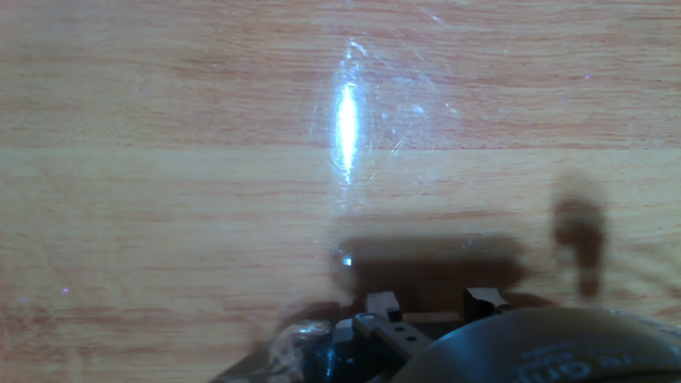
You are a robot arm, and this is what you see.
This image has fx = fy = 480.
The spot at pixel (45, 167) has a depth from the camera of 24.9 cm.
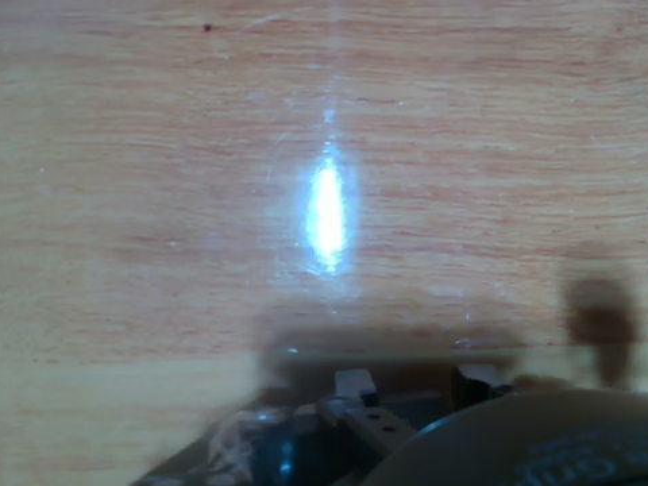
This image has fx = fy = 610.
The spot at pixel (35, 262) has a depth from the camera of 22.2 cm.
